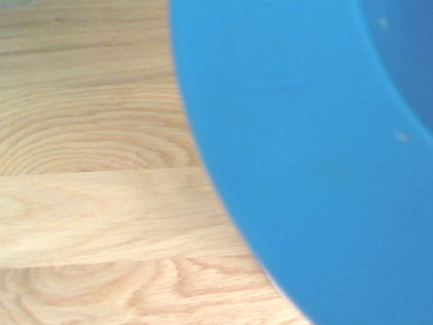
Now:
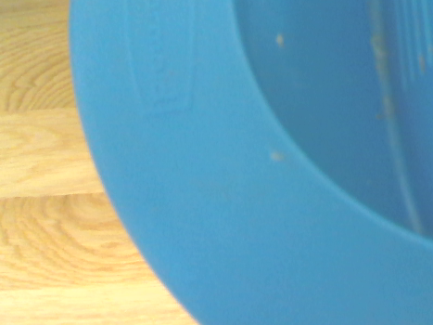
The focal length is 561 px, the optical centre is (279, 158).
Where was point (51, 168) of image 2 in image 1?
[12, 239]
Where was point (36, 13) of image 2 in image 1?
[2, 75]
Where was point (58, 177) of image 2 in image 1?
[20, 249]
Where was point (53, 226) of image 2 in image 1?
[12, 300]
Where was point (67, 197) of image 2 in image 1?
[28, 270]
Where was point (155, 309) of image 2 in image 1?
out of view
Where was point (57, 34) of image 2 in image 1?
[23, 97]
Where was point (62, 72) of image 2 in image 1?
[27, 137]
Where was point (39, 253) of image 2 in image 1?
out of view
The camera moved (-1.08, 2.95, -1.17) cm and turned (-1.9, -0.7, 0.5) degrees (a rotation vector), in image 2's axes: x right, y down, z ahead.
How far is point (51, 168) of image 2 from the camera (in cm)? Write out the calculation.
Same point in image 1: (12, 239)
Lens distortion: small
With the camera's turn undone = (12, 239) rotated by (1.9, 0.7, -0.5) degrees = (22, 222)
Parallax in y = 222 - 168 = 54 px
Pixels from centre = 222 - 158 = 64 px
Depth = (focal length × move down - pixels from centre × move ahead) / parallax = (561 × 2.95 - 64 × (-1.17)) / 54 = (1654.95 - (-74.88)) / 54 = 1729.83 / 54 = 32.0 cm
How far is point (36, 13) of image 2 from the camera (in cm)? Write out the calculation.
Same point in image 1: (2, 75)
Lens distortion: small
With the camera's turn undone = (2, 75) rotated by (1.9, 0.7, -0.5) degrees = (8, 59)
Parallax in y = 59 - 13 = 46 px
Pixels from centre = 59 - 158 = -99 px
Depth = (focal length × move down - pixels from centre × move ahead) / parallax = (561 × 2.95 - (-99) × (-1.17)) / 46 = (1654.95 - 115.83) / 46 = 1539.12 / 46 = 33.5 cm
